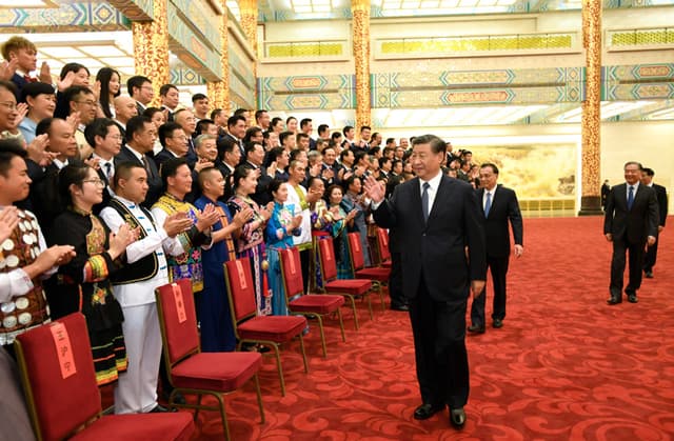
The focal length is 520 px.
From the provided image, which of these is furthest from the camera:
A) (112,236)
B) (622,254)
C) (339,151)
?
(339,151)

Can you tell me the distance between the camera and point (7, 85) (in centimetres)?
238

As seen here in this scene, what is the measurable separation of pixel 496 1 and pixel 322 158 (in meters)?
13.9

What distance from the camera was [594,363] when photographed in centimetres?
337

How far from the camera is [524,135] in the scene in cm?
1773

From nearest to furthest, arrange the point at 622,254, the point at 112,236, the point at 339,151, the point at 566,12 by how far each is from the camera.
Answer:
the point at 112,236 < the point at 622,254 < the point at 339,151 < the point at 566,12

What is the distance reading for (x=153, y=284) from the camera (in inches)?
98.2

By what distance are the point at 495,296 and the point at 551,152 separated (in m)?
14.9

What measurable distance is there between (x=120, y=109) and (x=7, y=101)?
40.7 inches

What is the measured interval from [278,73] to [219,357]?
12.9 metres

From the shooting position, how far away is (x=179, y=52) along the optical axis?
322 inches

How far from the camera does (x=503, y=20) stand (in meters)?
18.2

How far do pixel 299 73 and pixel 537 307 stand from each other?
36.7 feet

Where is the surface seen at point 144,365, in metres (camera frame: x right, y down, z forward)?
(-0.93, 0.70, 2.52)

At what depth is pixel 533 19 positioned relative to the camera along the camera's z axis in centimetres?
1811

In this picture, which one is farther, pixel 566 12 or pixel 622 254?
pixel 566 12

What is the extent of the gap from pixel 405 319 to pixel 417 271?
216 centimetres

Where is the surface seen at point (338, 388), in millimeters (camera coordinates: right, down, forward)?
(9, 982, 3037)

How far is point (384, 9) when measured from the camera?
59.5 feet

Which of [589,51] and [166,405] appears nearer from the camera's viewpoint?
[166,405]

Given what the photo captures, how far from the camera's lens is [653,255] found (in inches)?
248

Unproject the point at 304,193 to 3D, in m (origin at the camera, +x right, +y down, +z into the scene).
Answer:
(-0.29, -0.25, 4.73)

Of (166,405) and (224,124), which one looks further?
(224,124)
